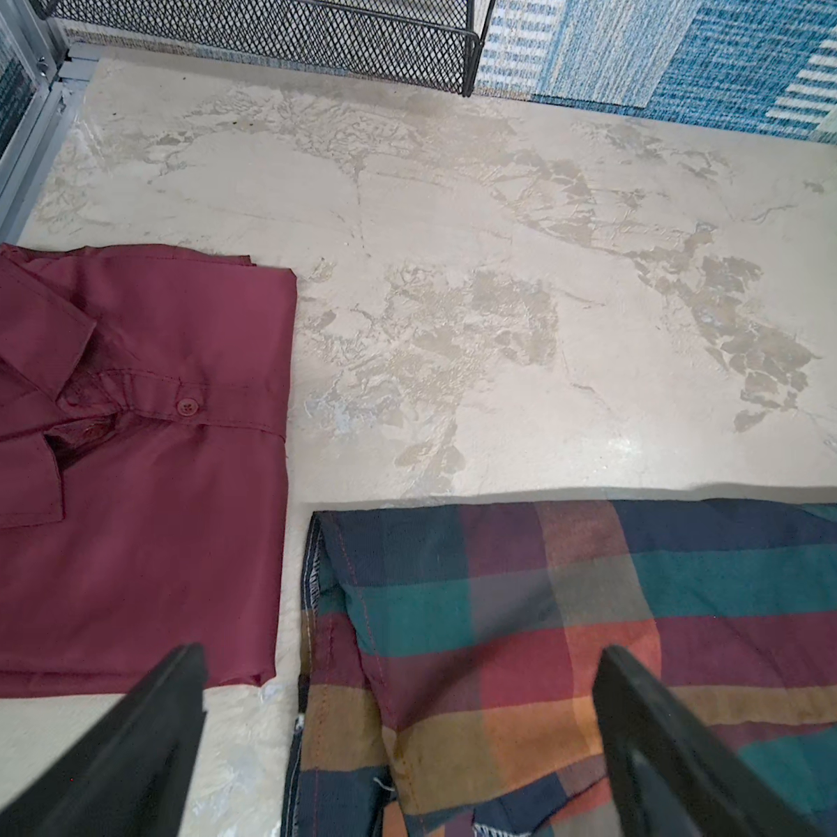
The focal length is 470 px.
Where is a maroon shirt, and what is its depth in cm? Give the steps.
Position in the image: (69, 515)
Edges: (51, 253), (53, 693)
Size in pixels = √((53 − 51)² + (693 − 253)²) = 440 px
True size ≈ 24.6 cm
Distance from the camera = focal length × true size / size in pixels = 470 × 24.6 / 440 = 26.3 cm
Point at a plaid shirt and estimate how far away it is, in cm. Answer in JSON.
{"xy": [826, 626], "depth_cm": 28.5}
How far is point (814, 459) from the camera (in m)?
0.362
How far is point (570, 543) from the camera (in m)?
0.294
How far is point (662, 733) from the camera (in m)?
0.078
